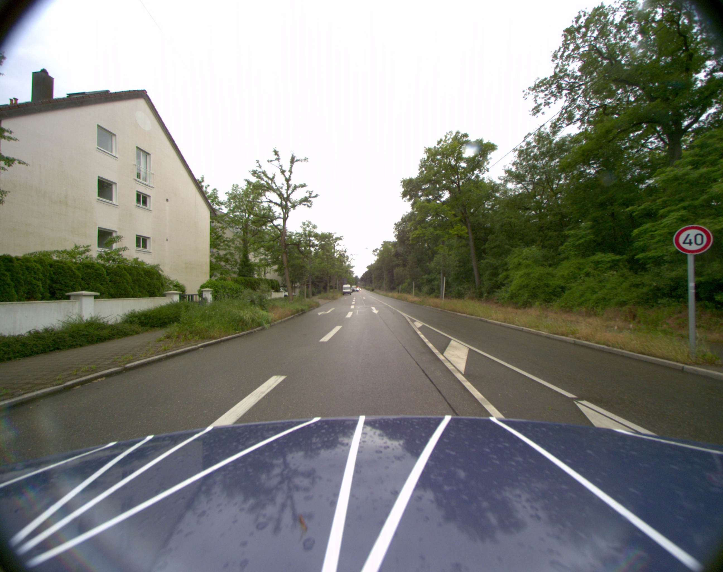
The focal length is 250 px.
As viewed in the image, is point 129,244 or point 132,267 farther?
point 129,244

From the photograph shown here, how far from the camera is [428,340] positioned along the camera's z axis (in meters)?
7.94

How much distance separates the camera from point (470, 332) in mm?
9511

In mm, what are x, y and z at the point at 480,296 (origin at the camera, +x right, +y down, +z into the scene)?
(12566, 773, 27146)

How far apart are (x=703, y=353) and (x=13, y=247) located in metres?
23.6

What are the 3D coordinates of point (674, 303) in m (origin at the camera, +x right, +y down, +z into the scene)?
(12.78, 0.61, 10.41)

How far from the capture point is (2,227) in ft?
32.6

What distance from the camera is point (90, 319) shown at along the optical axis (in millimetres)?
8014

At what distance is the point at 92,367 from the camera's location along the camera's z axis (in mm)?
5376

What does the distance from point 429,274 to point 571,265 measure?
3666 centimetres

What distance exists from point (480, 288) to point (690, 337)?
787 inches

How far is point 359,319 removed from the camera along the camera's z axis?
520 inches

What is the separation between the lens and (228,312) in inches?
340

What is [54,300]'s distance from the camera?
7.62m

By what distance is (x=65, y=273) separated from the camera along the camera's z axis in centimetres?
785

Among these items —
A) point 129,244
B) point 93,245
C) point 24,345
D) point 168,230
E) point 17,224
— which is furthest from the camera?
point 168,230

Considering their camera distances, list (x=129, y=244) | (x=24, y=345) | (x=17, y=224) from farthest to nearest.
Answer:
1. (x=129, y=244)
2. (x=17, y=224)
3. (x=24, y=345)

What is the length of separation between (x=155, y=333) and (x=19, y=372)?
13.1 ft

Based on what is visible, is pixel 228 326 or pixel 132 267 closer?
pixel 228 326

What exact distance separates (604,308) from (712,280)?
3.97m

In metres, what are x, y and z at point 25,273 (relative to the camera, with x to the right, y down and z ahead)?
(-9.12, -0.42, 6.86)

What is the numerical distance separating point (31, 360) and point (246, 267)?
22.7m

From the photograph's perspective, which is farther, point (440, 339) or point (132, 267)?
point (132, 267)
